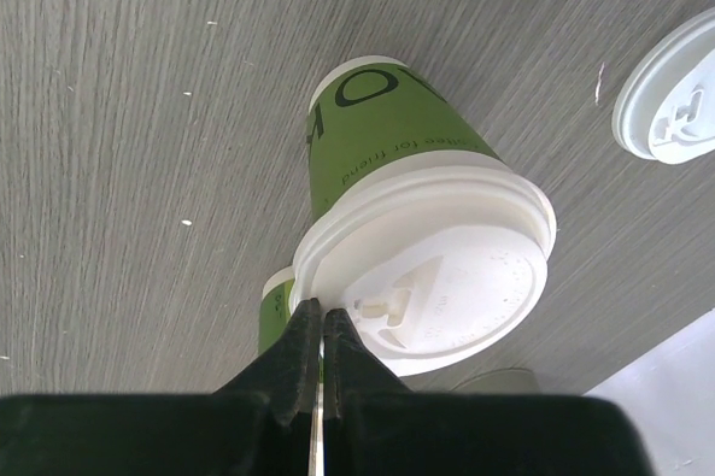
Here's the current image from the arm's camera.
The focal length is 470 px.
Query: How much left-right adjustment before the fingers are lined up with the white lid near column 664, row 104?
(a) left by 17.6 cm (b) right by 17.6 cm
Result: b
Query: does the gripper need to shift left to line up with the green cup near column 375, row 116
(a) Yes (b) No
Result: b
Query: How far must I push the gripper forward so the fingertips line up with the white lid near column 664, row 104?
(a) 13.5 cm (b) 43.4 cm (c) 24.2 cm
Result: a
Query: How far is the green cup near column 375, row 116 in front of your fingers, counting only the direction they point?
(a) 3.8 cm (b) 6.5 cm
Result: b
